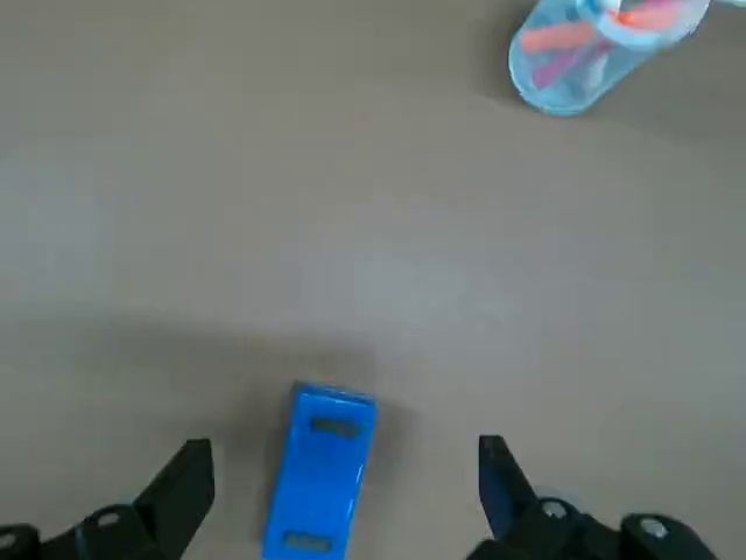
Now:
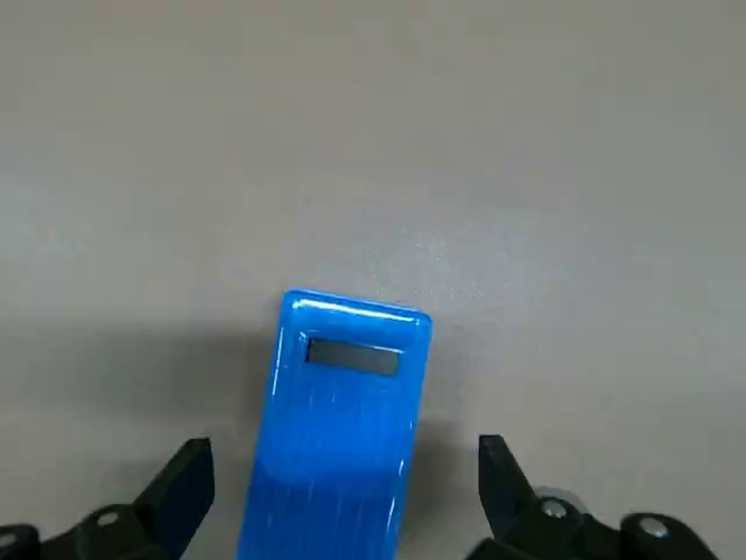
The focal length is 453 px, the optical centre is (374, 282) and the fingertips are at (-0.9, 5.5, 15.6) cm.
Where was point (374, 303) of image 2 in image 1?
[348, 396]
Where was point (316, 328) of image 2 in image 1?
[315, 410]
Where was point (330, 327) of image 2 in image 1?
[323, 409]
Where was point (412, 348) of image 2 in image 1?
[366, 422]
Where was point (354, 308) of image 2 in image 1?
[337, 398]
